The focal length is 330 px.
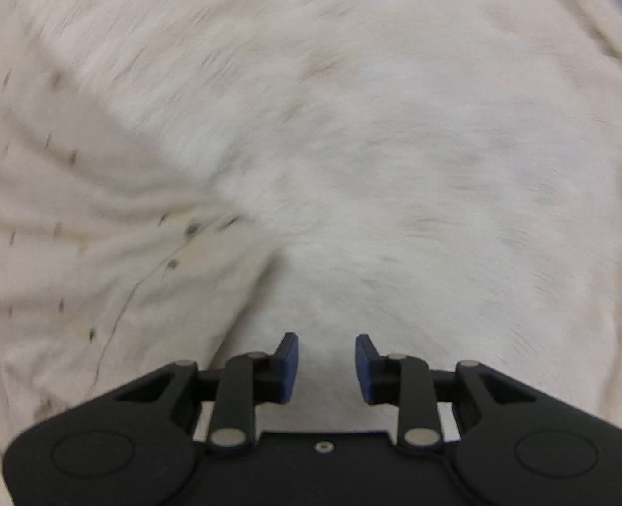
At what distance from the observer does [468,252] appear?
219mm

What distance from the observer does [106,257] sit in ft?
0.58

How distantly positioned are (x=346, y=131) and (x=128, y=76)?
0.16 m

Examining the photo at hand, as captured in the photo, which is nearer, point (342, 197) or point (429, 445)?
point (429, 445)

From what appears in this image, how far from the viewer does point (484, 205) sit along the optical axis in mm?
226

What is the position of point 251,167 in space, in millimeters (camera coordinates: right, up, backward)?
(-37, 53, -199)

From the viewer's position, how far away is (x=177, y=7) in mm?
199

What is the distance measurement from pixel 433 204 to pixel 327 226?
7.8cm

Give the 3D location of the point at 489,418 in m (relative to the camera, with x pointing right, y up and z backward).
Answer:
(0.038, -0.035, -0.057)

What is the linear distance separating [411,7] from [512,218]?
216mm

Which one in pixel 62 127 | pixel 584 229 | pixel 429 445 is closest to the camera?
pixel 429 445

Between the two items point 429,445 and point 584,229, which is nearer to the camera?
point 429,445

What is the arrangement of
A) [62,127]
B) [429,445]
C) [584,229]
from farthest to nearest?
[584,229], [62,127], [429,445]

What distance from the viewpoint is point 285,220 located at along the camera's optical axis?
0.20m

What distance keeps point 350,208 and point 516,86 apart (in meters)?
0.23

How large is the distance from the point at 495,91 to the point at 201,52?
250mm

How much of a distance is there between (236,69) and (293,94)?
46 mm

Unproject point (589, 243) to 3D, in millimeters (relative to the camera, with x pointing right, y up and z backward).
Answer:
(284, 14, -250)

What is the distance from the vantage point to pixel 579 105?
270 millimetres

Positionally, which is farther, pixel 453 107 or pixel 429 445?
pixel 453 107

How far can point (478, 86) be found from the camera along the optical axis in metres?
0.24

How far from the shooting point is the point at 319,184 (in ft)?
0.68

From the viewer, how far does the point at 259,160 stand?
200 mm
